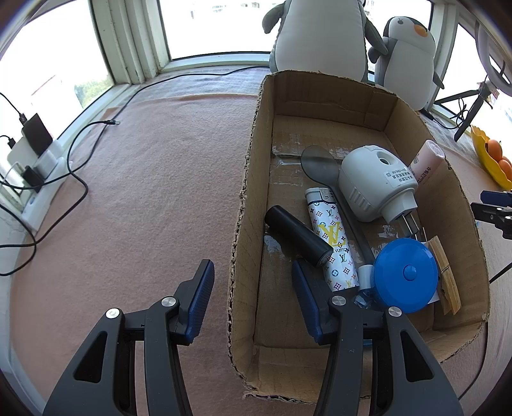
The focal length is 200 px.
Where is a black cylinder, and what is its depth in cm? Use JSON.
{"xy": [297, 235], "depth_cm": 12.3}
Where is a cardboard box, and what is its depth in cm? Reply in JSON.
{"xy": [320, 86], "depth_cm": 18.5}
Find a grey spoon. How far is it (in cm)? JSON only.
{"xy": [318, 163], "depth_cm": 17.7}
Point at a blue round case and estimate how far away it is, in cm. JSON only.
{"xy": [404, 275], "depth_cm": 8.8}
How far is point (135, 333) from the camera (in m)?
0.062
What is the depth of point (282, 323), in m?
0.111
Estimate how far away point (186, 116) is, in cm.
24.3
